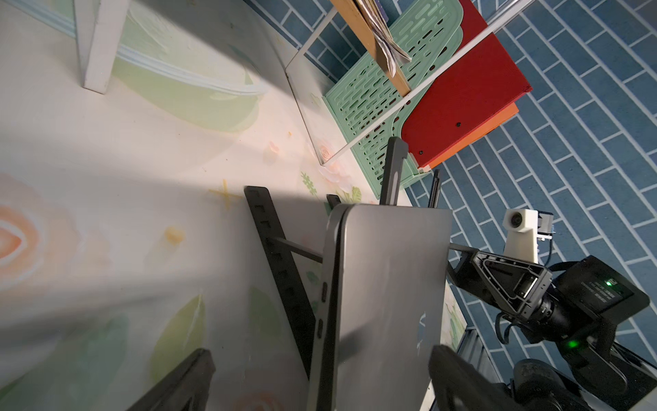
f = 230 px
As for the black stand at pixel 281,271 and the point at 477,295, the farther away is the point at 477,295.
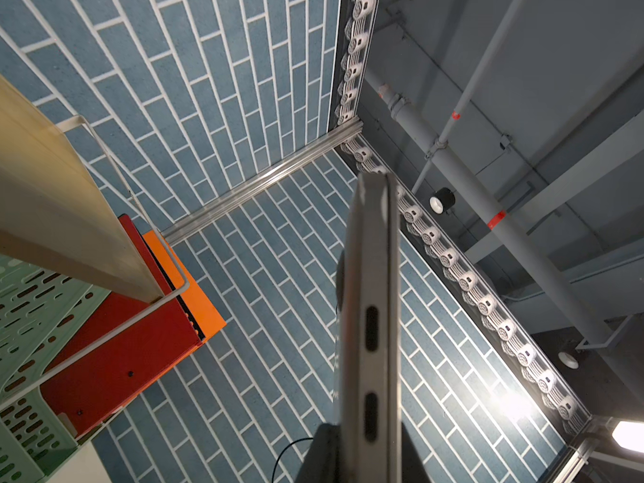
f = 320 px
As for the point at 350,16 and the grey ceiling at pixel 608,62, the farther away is the grey ceiling at pixel 608,62.
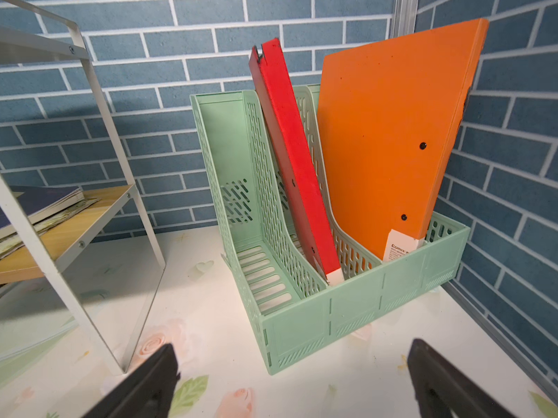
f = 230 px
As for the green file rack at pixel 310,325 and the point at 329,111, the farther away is the point at 329,111.
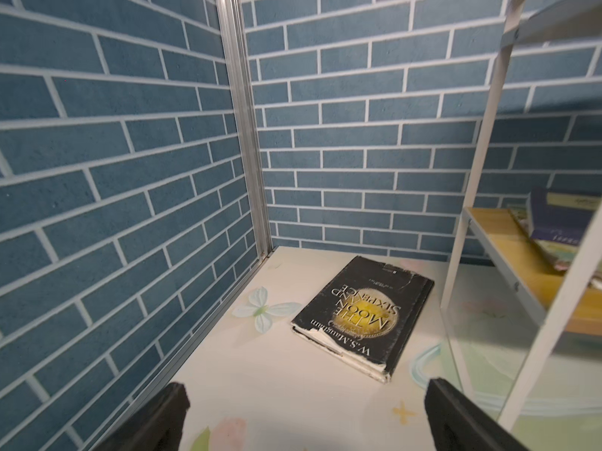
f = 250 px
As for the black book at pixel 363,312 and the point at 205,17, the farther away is the point at 205,17.
